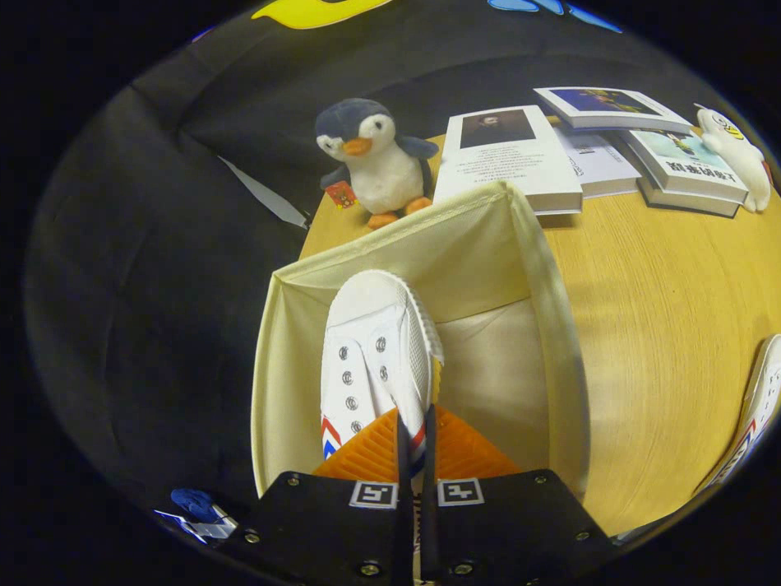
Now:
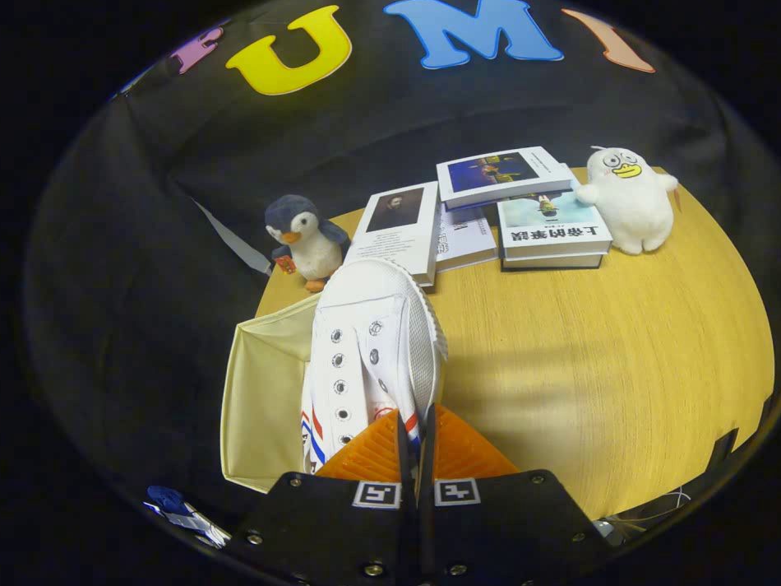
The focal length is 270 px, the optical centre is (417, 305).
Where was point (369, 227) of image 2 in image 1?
[463, 144]
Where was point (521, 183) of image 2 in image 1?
[647, 116]
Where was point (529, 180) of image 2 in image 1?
[654, 116]
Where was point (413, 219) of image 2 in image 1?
[529, 135]
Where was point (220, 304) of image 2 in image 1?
[247, 269]
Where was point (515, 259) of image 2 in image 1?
[670, 192]
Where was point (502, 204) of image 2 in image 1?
[636, 133]
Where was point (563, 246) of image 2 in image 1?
[712, 187]
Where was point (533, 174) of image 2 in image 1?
[654, 112]
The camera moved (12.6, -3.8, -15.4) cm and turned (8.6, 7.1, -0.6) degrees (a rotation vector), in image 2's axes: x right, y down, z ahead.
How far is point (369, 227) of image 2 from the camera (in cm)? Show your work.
Same point in image 1: (463, 144)
Lens distortion: too large to triangulate
Estimated depth ~ 52.2 cm
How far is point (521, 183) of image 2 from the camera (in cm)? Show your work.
Same point in image 1: (647, 116)
Lens distortion: too large to triangulate
Estimated depth ~ 39.9 cm
